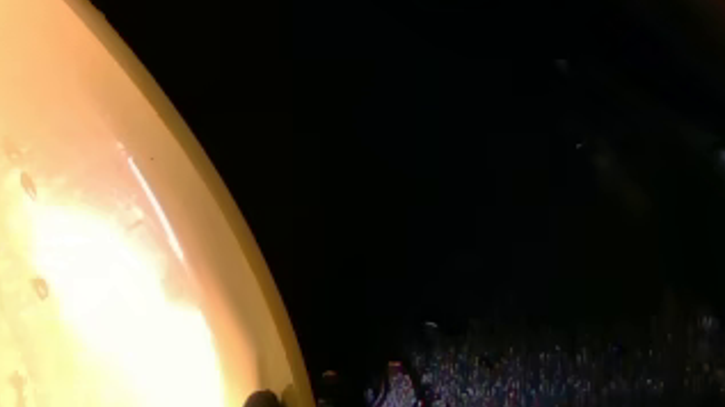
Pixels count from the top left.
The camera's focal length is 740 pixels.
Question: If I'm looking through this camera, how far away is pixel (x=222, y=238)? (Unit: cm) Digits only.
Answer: 9.0

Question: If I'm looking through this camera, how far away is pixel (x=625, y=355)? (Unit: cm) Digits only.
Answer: 9.8

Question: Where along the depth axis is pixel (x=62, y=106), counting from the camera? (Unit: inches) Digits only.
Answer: 3.4

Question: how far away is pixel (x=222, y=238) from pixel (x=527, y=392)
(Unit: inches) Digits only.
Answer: 1.8

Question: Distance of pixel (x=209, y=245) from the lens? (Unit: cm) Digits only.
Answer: 9.1

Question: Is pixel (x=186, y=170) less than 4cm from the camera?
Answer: No.

